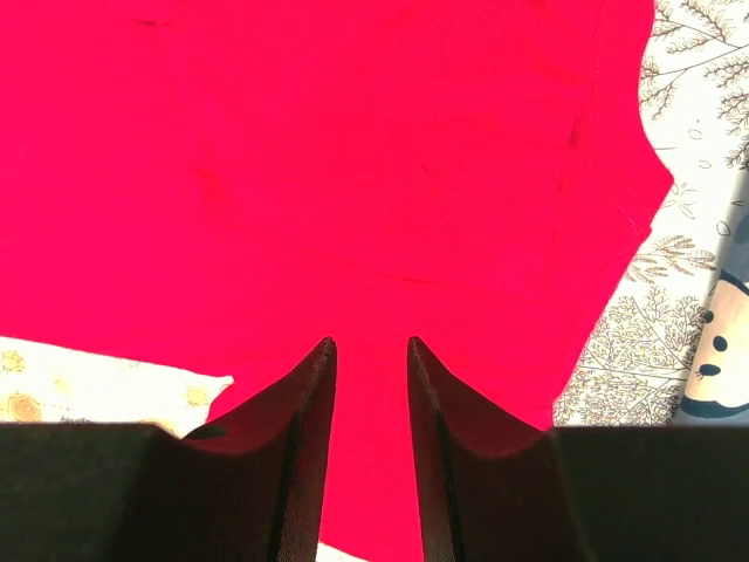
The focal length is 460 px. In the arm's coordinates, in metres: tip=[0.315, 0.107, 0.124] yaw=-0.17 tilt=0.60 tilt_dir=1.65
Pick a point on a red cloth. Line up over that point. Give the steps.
Red cloth: pixel (242, 180)
Where the gripper would land: (405, 263)
Offset right in the image ≈ -0.091 m
Offset up in the image ≈ 0.043 m
Image right, in the arm's axes = (cos(yaw), sin(yaw)) = (cos(-0.17), sin(-0.17)) = (0.986, -0.169)
Image up, in the arm's axes = (-sin(yaw), cos(yaw)) = (0.169, 0.986)
Move = offset right * image right + offset up * image up = -0.091 * (0.986, -0.169) + 0.043 * (0.169, 0.986) = (-0.082, 0.058) m
Target = tip + move = (0.315, 0.107) + (-0.082, 0.058) = (0.233, 0.165) m
Length of the move = sqrt((-0.082)^2 + 0.058^2) = 0.100 m
Already lined up (within 0.02 m)? 0.100 >= 0.02, so no
